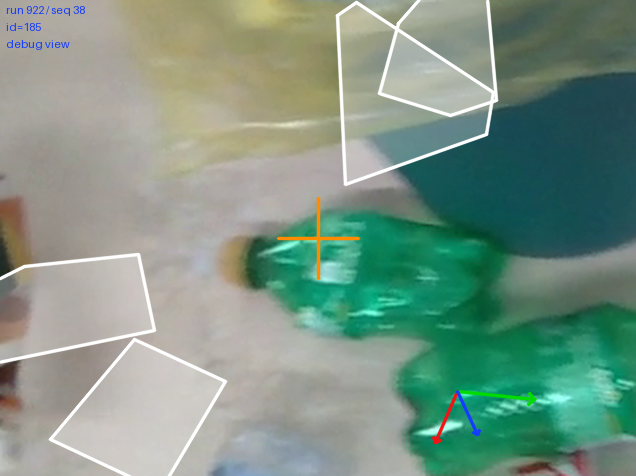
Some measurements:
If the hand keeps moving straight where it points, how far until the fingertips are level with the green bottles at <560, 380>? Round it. 0.18 meters
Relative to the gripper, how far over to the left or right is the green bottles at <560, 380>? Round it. 0.08 meters right
